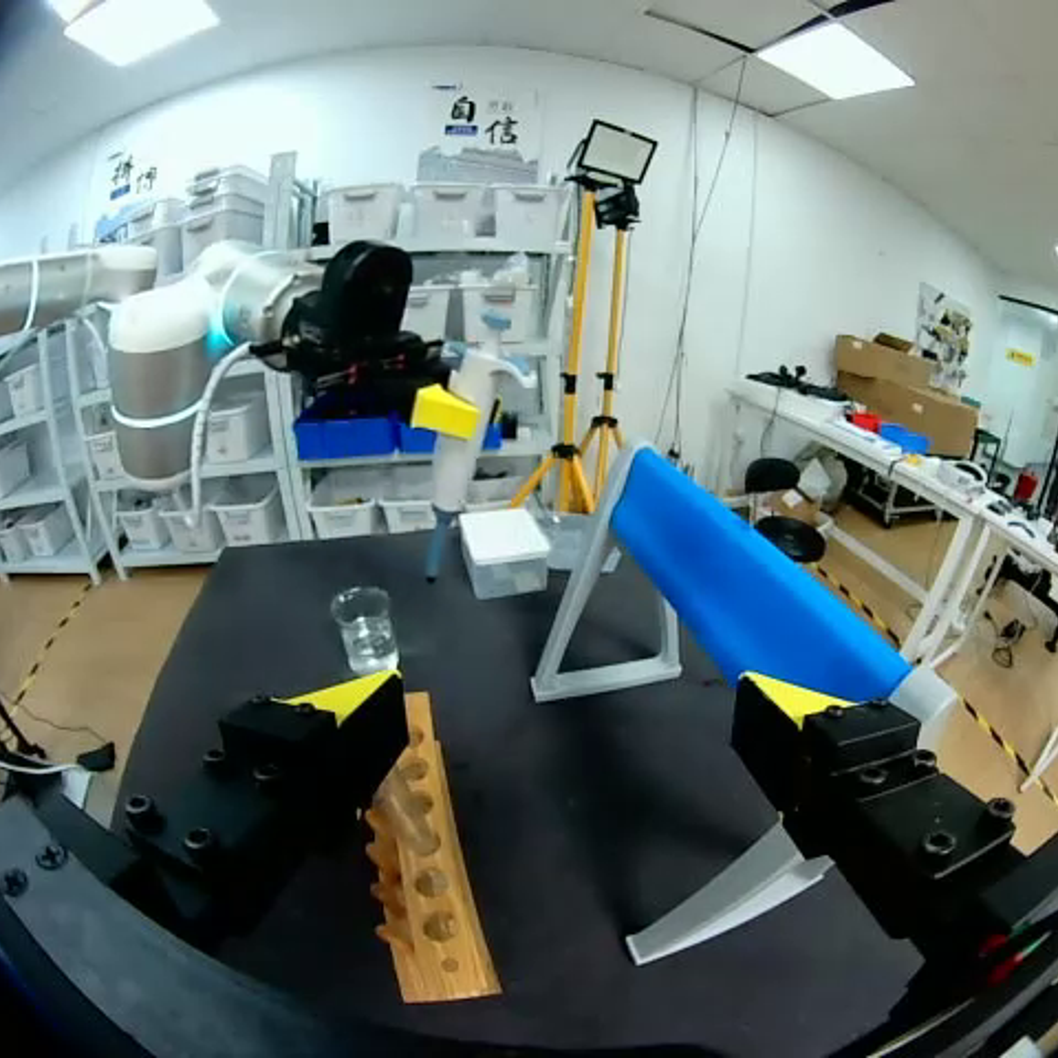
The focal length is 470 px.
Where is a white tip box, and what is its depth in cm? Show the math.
Location: (510, 554)
Opposite edges: (466, 558), (550, 543)
Size in the image = sqrt((550 - 466)^2 + (558 - 543)^2) = 85 px
Actual size: about 11.4 cm
Depth = focal length * actual size / size in the image = 470 * 11.4 / 85 = 63.0 cm
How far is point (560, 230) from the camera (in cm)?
159.4
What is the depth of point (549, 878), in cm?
27.7
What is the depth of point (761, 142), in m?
2.034
